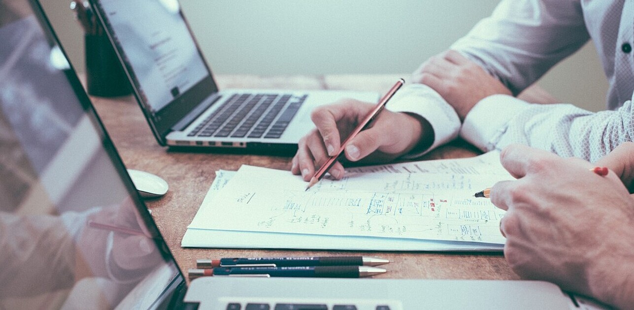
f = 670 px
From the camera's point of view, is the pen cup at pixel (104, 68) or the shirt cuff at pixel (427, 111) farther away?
pen cup
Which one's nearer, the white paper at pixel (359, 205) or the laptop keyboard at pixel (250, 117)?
white paper
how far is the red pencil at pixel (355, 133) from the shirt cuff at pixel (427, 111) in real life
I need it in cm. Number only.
12
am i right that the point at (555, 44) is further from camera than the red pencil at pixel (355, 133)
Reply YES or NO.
YES
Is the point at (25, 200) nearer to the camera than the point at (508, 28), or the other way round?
point at (25, 200)
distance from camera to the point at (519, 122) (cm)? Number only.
73
